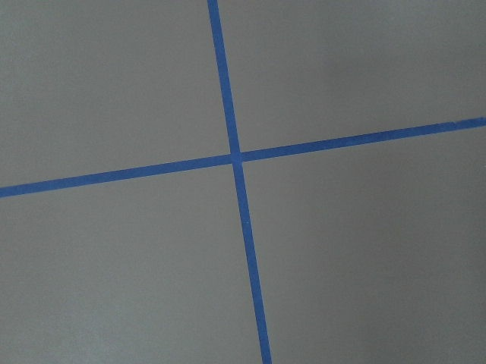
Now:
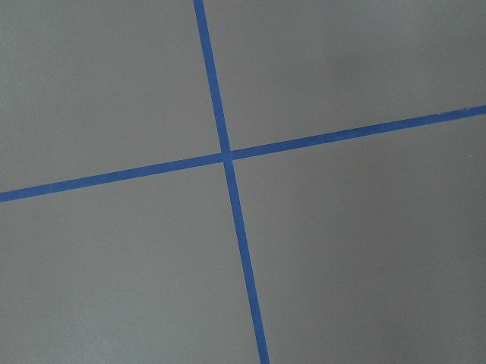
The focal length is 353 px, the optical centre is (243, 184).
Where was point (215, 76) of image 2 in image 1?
[226, 74]
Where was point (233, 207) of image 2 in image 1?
[240, 210]
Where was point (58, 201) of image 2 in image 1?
[58, 198]
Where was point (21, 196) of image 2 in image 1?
[20, 192]
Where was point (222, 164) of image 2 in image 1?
[230, 165]
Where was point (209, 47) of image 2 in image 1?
[222, 43]
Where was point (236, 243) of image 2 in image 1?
[242, 248]
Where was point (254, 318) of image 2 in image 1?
[258, 324]
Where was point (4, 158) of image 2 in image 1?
[2, 152]
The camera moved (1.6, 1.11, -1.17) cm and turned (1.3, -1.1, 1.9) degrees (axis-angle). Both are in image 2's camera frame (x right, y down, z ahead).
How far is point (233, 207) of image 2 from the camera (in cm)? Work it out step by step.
Match in image 1: (240, 210)
Lens distortion: small
With the camera's turn undone = (240, 210) rotated by (-1.3, 1.1, -1.9) degrees = (248, 218)
Parallax in x = 248 − 233 = 15 px
Pixels from centre = 248 − 243 = 5 px
Depth = (focal length × move right − pixels from centre × move ahead) ÷ parallax = (353 × 1.6 − 5 × (-1.17)) ÷ 15 = (564.8 − (-5.85)) ÷ 15 = 570.65 ÷ 15 = 38.0 cm
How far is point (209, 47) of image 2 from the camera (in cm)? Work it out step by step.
Match in image 1: (222, 43)
Lens distortion: small
With the camera's turn undone = (222, 43) rotated by (-1.3, 1.1, -1.9) degrees = (224, 53)
Parallax in x = 224 − 209 = 15 px
Pixels from centre = 224 − 243 = -19 px
Depth = (focal length × move right − pixels from centre × move ahead) ÷ parallax = (353 × 1.6 − (-19) × (-1.17)) ÷ 15 = (564.8 − 22.23) ÷ 15 = 542.57 ÷ 15 = 36.2 cm
